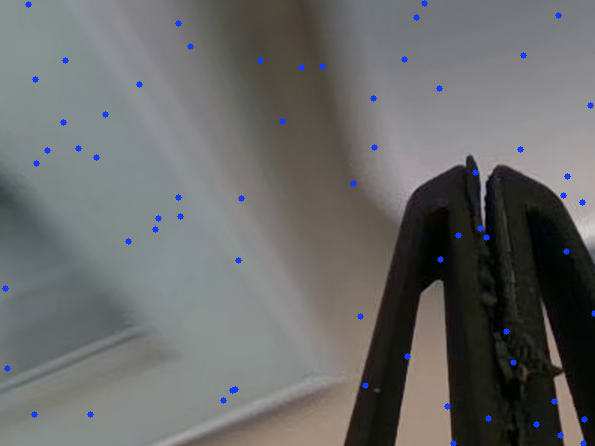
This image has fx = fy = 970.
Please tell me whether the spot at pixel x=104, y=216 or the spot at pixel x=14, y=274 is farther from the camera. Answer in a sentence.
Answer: The spot at pixel x=14, y=274 lies farther out.
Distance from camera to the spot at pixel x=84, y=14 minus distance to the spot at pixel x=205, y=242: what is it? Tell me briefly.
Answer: Just about -0.087 m.
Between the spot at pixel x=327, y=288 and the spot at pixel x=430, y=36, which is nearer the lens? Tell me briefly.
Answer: Should be the spot at pixel x=327, y=288.
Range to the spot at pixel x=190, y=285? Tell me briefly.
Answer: About 0.434 m.
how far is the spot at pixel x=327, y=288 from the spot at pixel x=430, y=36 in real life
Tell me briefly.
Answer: Around 0.206 m, point to point.
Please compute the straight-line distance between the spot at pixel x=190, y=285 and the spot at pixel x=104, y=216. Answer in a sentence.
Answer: It's about 0.057 m.
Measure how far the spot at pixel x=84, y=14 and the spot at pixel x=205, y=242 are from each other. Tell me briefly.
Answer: Approximately 0.121 m.
